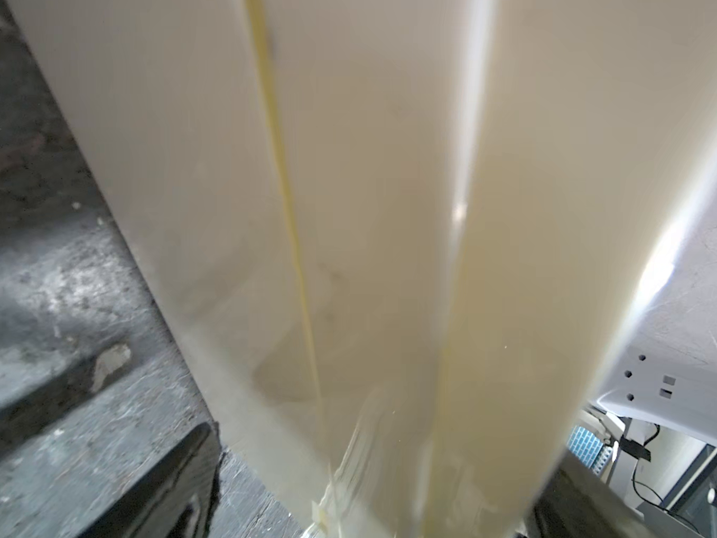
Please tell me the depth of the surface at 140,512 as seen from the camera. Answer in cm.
Estimated at 7.4 centimetres.

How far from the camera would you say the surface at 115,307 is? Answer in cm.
9.6 centimetres from the camera.

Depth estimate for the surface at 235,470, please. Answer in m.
The depth is 0.160 metres.

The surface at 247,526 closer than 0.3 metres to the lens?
Yes

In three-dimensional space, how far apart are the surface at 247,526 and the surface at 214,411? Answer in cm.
It comes to 8.6 centimetres.

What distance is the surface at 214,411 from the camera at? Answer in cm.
The surface at 214,411 sits about 13.1 centimetres away.

